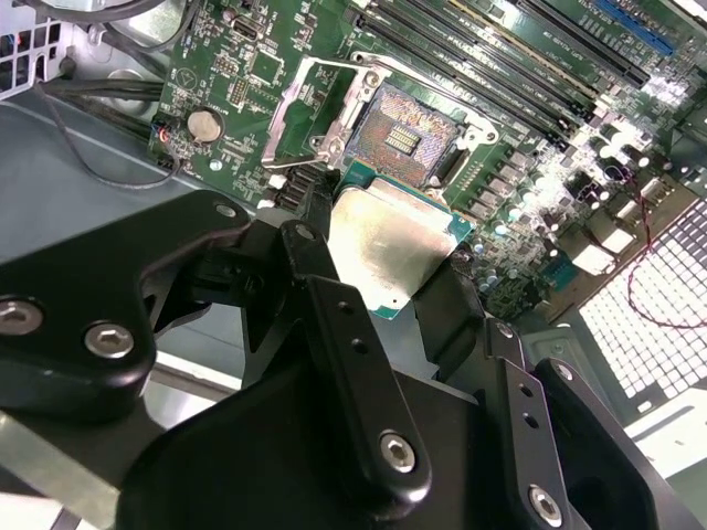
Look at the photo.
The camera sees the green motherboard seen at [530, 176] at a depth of 287 mm.
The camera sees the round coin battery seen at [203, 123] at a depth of 269 mm.
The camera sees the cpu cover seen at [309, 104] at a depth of 265 mm.
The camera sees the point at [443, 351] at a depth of 133 mm.
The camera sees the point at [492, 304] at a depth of 352 mm.
